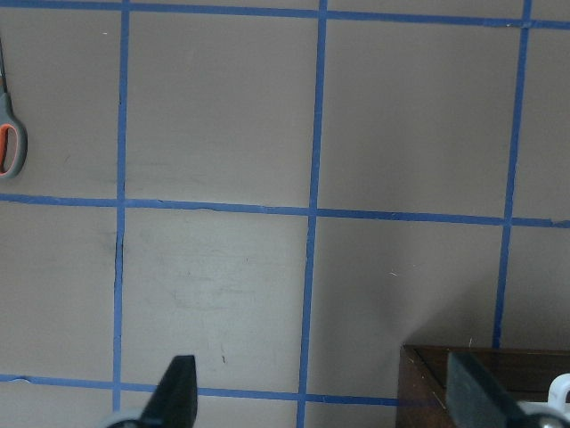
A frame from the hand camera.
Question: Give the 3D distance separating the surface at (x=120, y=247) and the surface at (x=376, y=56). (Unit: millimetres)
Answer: 396 millimetres.

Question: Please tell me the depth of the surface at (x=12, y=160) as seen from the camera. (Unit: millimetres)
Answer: 517 millimetres.

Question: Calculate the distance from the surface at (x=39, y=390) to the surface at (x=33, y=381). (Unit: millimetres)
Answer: 15 millimetres.

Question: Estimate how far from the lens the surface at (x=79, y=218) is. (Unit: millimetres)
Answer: 520 millimetres.

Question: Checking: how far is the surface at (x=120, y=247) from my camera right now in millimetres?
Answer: 522 millimetres.

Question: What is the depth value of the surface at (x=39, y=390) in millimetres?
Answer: 537 millimetres.

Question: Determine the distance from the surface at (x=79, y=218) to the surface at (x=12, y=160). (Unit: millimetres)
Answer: 112 millimetres.

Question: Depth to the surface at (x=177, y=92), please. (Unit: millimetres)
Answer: 508 millimetres.

